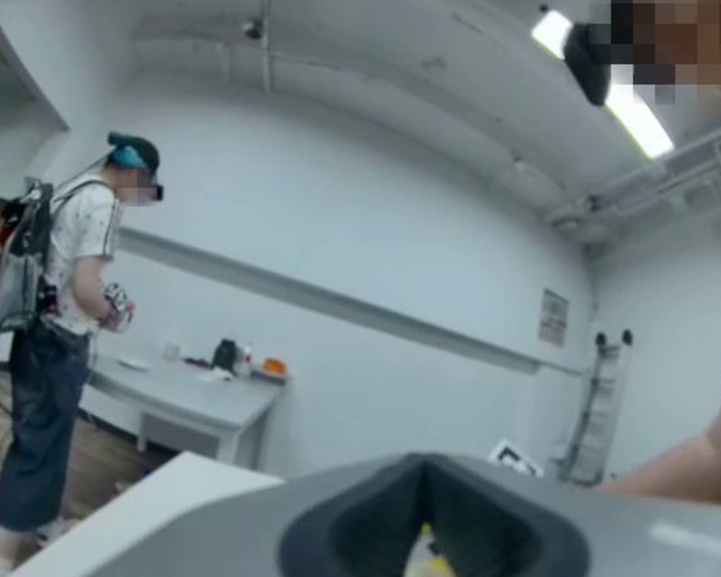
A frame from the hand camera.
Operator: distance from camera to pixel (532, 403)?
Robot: 196.6 cm, roughly.
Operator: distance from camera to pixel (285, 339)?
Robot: 180.6 cm, roughly.
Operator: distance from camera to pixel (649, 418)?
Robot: 118.0 cm, roughly.
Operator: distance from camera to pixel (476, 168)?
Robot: 225.6 cm, roughly.
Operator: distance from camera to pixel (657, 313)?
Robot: 145.3 cm, roughly.
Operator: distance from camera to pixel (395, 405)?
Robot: 181.0 cm, roughly.
